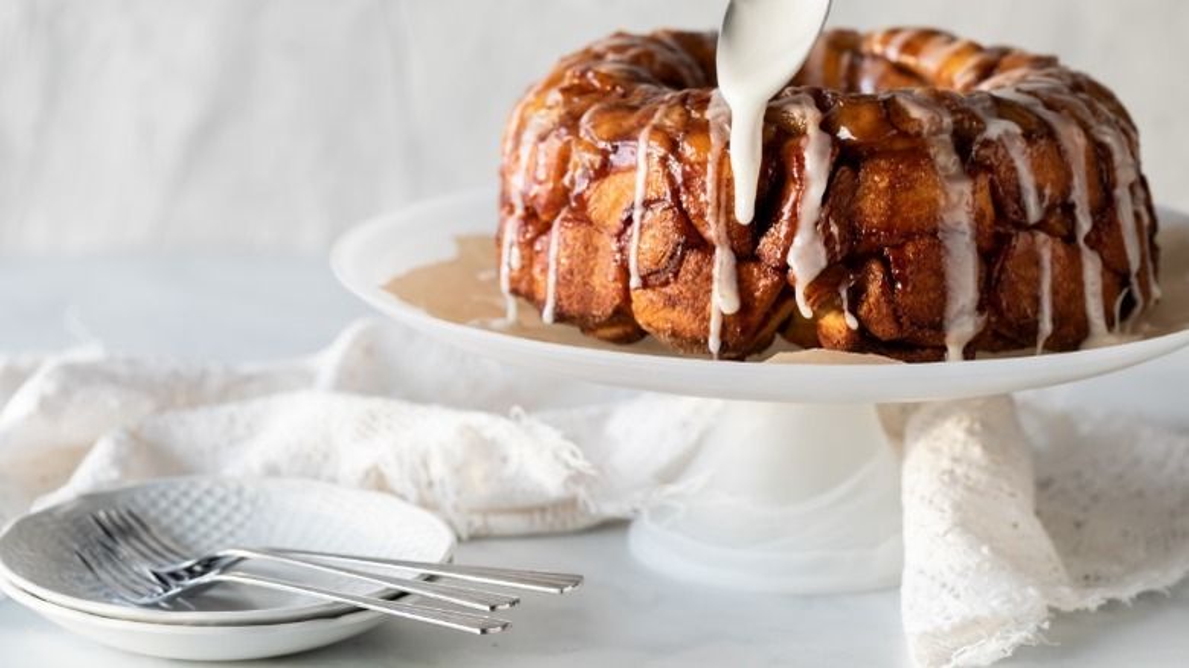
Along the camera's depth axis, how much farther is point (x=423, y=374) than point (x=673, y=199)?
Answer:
about 22.8 cm
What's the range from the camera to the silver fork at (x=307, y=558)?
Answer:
about 94.4 cm
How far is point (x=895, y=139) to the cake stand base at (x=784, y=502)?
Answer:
about 15.6 cm
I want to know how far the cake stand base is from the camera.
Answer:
about 102.4 cm
